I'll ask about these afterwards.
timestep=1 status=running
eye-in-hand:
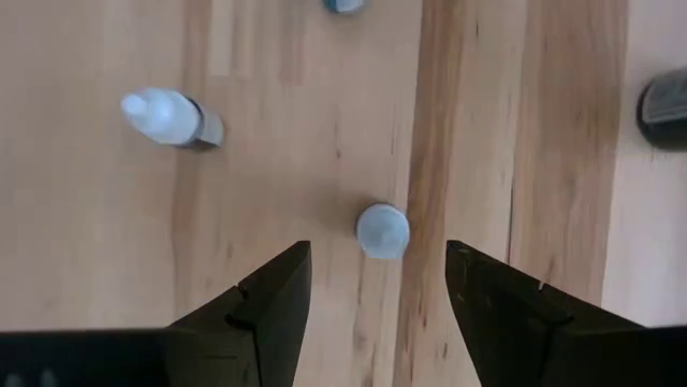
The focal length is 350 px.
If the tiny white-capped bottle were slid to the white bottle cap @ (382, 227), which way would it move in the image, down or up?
down
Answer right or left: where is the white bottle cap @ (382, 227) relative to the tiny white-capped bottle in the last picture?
right
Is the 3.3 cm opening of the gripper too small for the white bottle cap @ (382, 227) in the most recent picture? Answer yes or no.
No.
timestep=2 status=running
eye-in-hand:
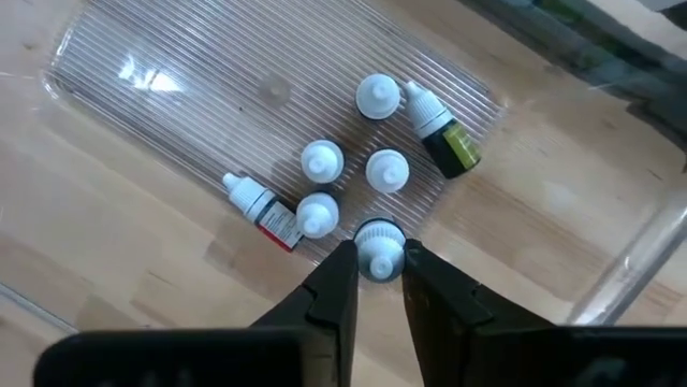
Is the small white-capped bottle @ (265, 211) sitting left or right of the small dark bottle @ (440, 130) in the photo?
left
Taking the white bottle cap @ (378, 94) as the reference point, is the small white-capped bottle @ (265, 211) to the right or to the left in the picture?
left
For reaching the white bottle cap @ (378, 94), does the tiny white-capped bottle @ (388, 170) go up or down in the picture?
up
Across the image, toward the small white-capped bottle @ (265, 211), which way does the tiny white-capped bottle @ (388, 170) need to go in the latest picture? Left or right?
left
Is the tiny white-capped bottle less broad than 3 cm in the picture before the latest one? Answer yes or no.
Yes.
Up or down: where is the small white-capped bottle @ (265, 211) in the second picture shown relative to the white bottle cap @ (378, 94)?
down
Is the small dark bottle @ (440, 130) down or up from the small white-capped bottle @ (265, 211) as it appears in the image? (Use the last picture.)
up
